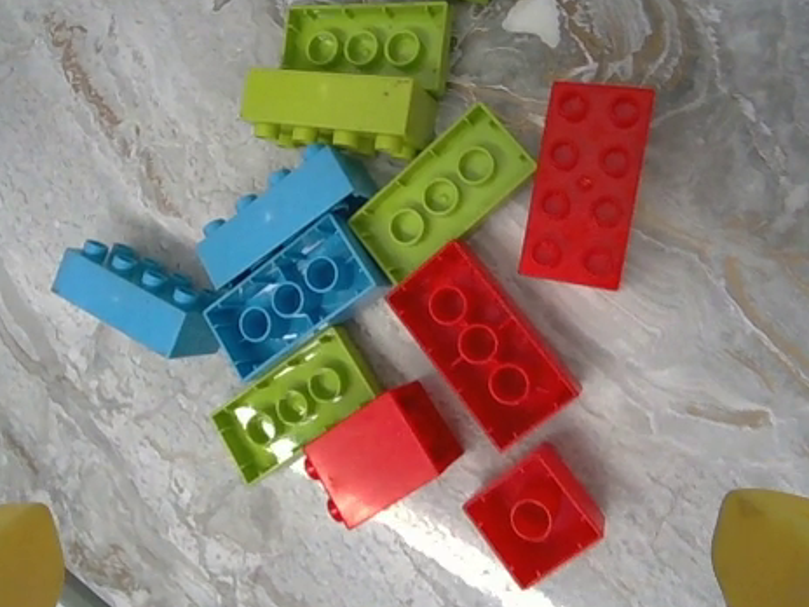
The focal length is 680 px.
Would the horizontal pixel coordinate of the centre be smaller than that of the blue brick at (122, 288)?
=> No.
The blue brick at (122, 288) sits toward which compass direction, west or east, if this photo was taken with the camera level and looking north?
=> West.
